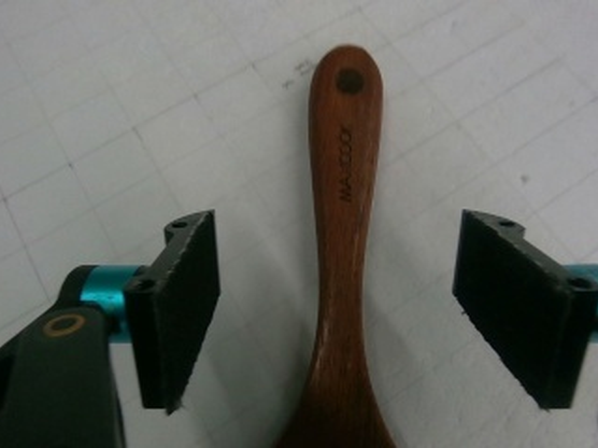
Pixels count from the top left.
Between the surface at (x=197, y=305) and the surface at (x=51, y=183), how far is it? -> Approximately 8.7 centimetres
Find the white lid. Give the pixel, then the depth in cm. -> Not in frame
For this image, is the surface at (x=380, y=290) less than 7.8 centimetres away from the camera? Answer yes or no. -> No
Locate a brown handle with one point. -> (x=344, y=245)
